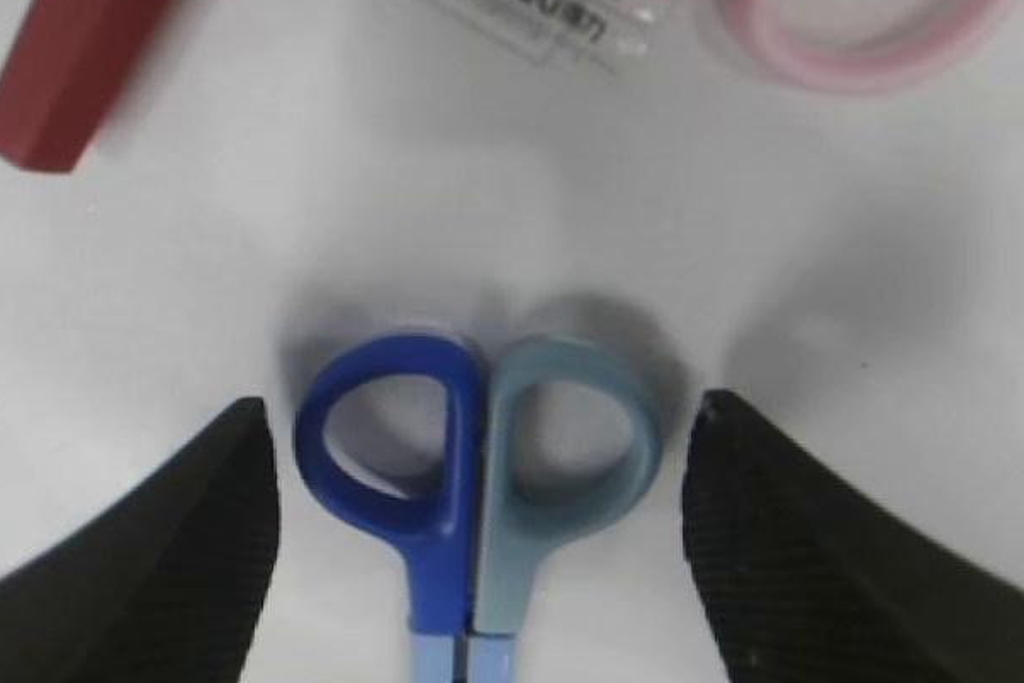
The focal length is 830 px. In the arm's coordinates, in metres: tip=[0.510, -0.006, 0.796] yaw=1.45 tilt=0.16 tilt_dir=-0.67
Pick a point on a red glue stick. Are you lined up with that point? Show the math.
Red glue stick: at (95, 16)
Where the gripper would land: (476, 418)
Gap right in the picture ≈ -0.040 m
Gap up in the picture ≈ 0.059 m
Picture right, in the arm's axes = (cos(yaw), sin(yaw)) = (cos(1.45), sin(1.45)) = (0.121, 0.993)
Picture up, in the arm's axes = (-sin(yaw), cos(yaw)) = (-0.993, 0.121)
Move = gap right · picture right + gap up · picture up = -0.040 · (0.121, 0.993) + 0.059 · (-0.993, 0.121) = (-0.063, -0.033) m
Target = tip + move = (0.510, -0.006) + (-0.063, -0.033) = (0.447, -0.039) m
Length of the move = √((-0.063)² + (-0.033)²) = 0.071 m
Lined up (within 0.02 m)? 0.071 ≥ 0.02, so no
